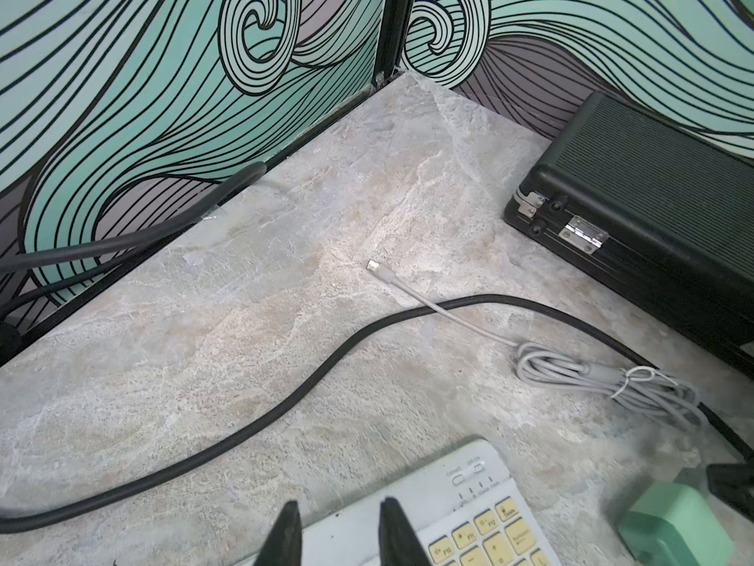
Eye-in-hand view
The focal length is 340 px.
What left-right shift would put the TCP in line with the wireless keyboard at pixel <492, 556>?
(a) left 9.1 cm
(b) right 9.1 cm
(b) right 9.1 cm
How far should the end effector advance along its axis to be level with the green charger at pixel <676, 539>?
(a) 12.5 cm
(b) 2.8 cm
(c) 26.2 cm
(d) 5.9 cm
(d) 5.9 cm
Which way, and how far, should the hand shift sideways to be centered on the green charger at pixel <676, 539>?
(a) left 19.4 cm
(b) right 19.4 cm
(b) right 19.4 cm
How far is the black box at pixel <693, 231> from my fingertips?
(a) 37.2 cm
(b) 17.2 cm
(a) 37.2 cm
how far up or down should you move the gripper, in its own frame, to line up on the wireless keyboard at pixel <492, 556>?
(a) up 12.6 cm
(b) down 12.6 cm
(b) down 12.6 cm
